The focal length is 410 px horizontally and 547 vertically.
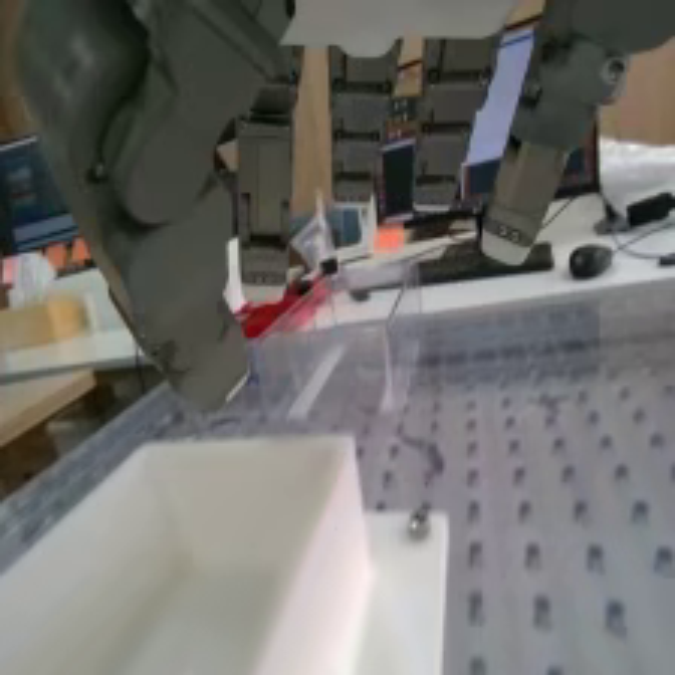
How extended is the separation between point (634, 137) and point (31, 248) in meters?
2.87

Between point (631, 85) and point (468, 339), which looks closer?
point (468, 339)

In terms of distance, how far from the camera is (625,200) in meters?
1.00

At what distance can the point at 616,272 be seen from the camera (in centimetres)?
71.7

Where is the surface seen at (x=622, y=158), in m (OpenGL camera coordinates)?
(0.658, 0.315, -0.960)

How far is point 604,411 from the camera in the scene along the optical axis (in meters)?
0.26

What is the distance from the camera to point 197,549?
0.668ft

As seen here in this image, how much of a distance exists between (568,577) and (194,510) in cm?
16.6

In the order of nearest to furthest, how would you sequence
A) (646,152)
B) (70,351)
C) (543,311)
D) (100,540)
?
1. (100,540)
2. (543,311)
3. (646,152)
4. (70,351)

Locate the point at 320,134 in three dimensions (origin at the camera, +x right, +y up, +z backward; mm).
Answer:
(-139, 1020, -2759)

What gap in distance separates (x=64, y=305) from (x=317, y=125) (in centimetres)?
184.9

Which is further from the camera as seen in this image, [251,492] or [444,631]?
[251,492]

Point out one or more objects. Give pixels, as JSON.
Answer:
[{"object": "white container", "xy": [308, 565]}]

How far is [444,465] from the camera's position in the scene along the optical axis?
0.25m

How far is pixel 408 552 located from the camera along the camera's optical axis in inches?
7.36

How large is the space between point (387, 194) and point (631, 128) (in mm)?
1815

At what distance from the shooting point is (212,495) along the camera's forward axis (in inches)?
7.51

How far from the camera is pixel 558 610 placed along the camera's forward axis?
0.512 feet
